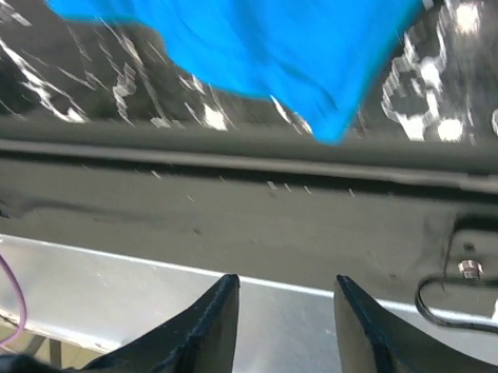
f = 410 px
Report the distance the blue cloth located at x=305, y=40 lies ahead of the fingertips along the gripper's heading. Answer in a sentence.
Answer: Only counting the approach direction, the blue cloth located at x=305, y=40 is forward of the fingertip plane by 8.0 cm.
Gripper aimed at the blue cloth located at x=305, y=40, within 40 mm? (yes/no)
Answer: no
